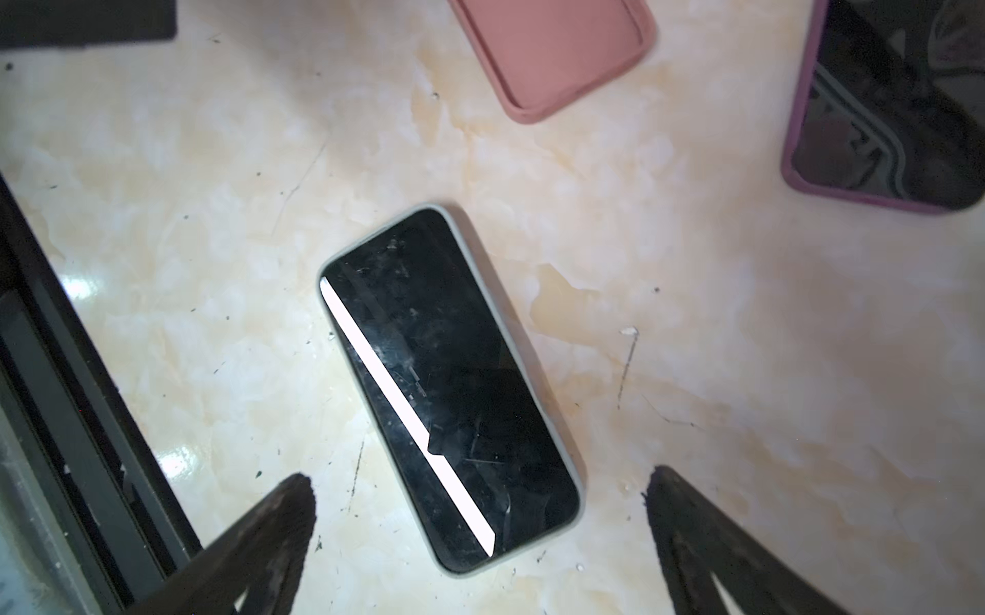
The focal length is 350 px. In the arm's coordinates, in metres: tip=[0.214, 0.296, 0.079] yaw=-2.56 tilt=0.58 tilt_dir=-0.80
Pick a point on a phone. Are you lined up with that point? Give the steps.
Phone: pixel (480, 459)
Spot straight below the gripper: (491, 427)
Error right in the picture ≈ -0.005 m
Error up in the picture ≈ -0.013 m
Picture right, in the arm's axes = (cos(yaw), sin(yaw)) = (cos(-2.56), sin(-2.56)) = (-0.836, -0.549)
Picture up, in the arm's axes = (-sin(yaw), cos(yaw)) = (0.549, -0.836)
Move = error right × picture right + error up × picture up = -0.005 × (-0.836, -0.549) + (-0.013) × (0.549, -0.836) = (-0.003, 0.014) m
Target = tip + move = (0.214, 0.296) + (-0.003, 0.014) = (0.211, 0.310) m
Distance to move = √((-0.003)² + 0.014²) = 0.014 m
Lined up (within 0.02 m)? 0.014 < 0.02, so yes
